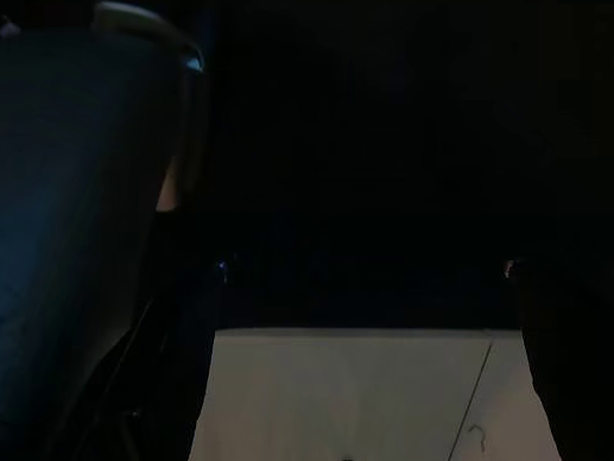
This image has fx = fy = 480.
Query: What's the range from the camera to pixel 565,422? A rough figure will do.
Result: Maybe 0.08 m.
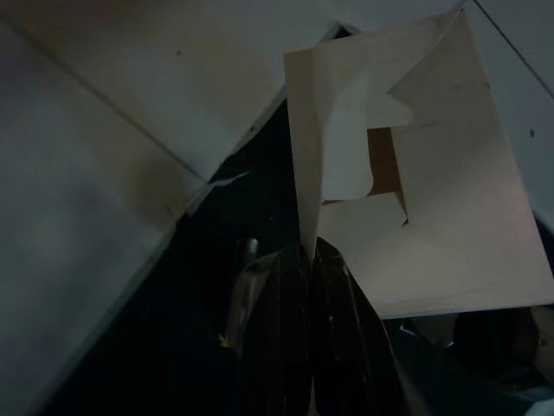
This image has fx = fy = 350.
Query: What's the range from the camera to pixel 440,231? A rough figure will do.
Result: Maybe 0.12 m.
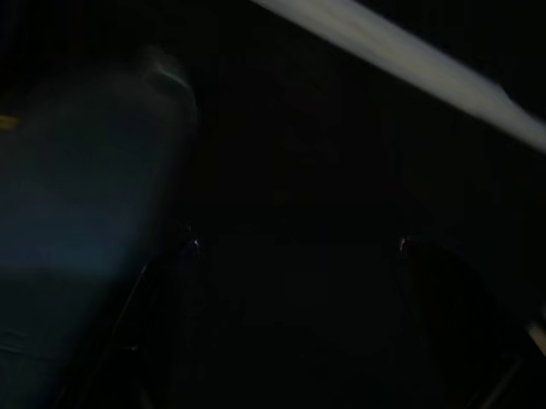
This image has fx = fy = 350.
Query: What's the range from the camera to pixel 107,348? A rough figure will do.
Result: Maybe 0.06 m.
